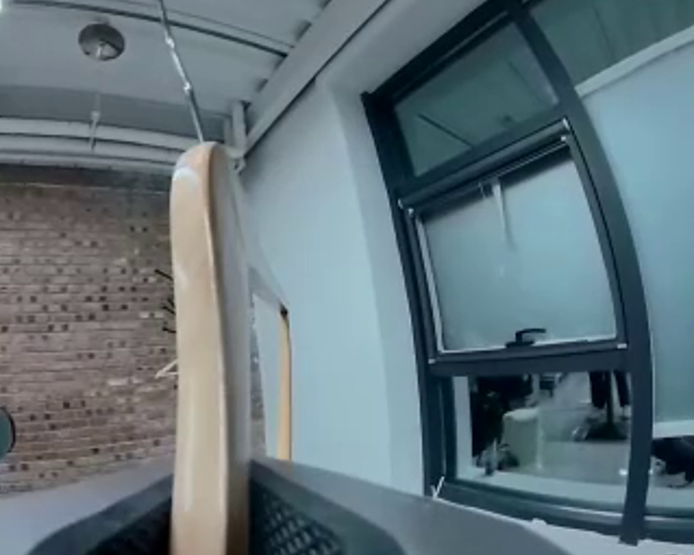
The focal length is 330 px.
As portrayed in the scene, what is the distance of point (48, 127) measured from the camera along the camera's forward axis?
1.180m

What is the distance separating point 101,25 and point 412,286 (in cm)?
175.8

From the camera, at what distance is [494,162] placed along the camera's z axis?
134.9cm

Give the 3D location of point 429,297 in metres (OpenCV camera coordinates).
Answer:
(0.395, 0.090, 1.641)

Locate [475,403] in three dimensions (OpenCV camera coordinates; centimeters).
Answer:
(73.5, 67.2, 182.4)

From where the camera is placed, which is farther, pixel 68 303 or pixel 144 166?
pixel 144 166

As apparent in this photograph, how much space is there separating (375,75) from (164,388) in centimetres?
219.3

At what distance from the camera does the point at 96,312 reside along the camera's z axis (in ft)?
5.016

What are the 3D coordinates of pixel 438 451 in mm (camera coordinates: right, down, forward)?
(484, 824, 1559)

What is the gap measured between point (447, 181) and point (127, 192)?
74.47 inches

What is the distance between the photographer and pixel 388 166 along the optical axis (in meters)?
1.770

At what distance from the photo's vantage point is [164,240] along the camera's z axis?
6.325ft

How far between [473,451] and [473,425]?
14.7cm

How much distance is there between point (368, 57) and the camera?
1.576 metres

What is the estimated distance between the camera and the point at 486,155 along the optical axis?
1378 millimetres

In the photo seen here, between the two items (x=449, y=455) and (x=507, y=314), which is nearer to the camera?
(x=507, y=314)

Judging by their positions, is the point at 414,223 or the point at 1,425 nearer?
the point at 1,425

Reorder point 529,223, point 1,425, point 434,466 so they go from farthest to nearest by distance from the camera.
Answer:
1. point 434,466
2. point 529,223
3. point 1,425

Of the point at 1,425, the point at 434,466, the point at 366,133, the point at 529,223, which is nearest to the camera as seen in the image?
the point at 1,425

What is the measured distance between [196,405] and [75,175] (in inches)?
92.50

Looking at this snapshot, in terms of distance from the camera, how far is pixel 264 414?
215.4 cm

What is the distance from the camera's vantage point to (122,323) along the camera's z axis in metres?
1.626

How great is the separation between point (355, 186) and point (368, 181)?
109mm
